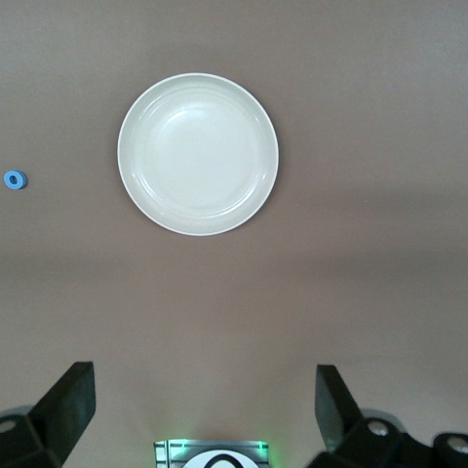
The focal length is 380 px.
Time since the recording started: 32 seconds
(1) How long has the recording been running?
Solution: The recording has been running for 32 seconds.
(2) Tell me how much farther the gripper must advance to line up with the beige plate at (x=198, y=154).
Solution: 336 mm or so.
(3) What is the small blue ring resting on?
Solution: A plain greyish-brown surface
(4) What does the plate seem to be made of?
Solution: Glossy ceramic, by the look of it
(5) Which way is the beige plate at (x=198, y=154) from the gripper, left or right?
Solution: Looks like left.
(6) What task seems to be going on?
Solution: Likely putting the blue ring on the plate
